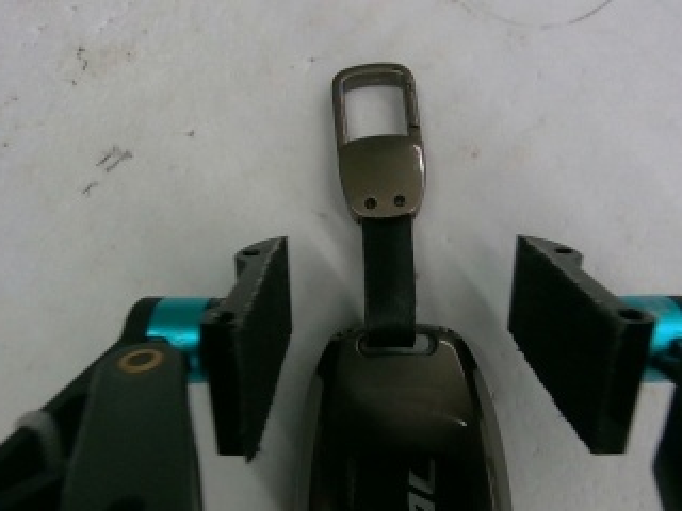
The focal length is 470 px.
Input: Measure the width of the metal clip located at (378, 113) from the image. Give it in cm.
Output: ~2.0cm
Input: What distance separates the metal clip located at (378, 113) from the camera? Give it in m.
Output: ~0.121m
